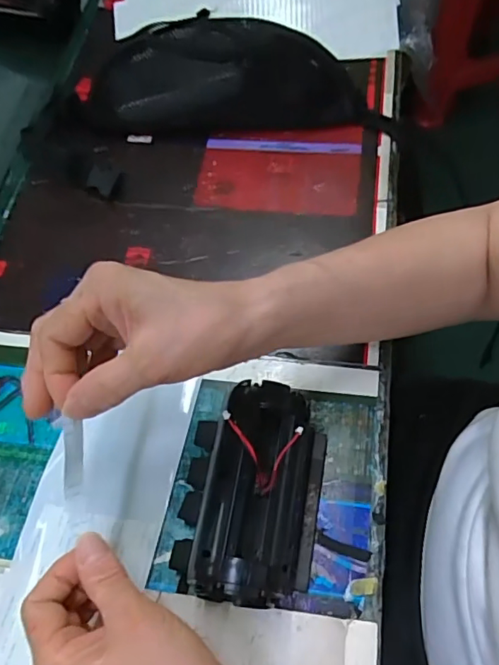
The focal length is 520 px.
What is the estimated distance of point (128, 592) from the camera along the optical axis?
26.8 centimetres

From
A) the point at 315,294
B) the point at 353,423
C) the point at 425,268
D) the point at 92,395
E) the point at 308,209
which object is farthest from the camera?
the point at 308,209

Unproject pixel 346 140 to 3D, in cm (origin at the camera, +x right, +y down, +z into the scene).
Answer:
(10.0, -19.4, 55.1)

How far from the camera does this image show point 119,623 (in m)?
0.252

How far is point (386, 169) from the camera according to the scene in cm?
52.0

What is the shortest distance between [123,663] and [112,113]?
0.533m

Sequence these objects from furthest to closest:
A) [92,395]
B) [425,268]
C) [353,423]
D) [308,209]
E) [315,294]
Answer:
[308,209]
[353,423]
[425,268]
[315,294]
[92,395]

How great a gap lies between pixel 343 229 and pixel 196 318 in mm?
266

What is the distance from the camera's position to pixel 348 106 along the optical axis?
1.827 ft

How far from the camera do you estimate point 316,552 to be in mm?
353

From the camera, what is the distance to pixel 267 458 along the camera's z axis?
1.165ft

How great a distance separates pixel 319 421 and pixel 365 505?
0.073 m

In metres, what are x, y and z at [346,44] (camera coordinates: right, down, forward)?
(0.111, -0.322, 0.621)

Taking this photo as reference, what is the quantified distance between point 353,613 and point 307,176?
0.397 meters

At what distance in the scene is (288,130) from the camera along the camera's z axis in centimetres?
56.4

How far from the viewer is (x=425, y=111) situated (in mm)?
1551

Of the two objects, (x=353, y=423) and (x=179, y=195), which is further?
(x=179, y=195)

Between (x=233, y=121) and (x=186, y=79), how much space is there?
0.207ft

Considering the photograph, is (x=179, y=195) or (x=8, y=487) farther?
(x=179, y=195)

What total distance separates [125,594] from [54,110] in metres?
0.498

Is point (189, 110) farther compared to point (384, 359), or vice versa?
point (189, 110)

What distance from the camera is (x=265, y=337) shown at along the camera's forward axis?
0.298 m

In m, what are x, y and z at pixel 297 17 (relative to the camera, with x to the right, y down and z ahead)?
(0.055, -0.349, 0.620)
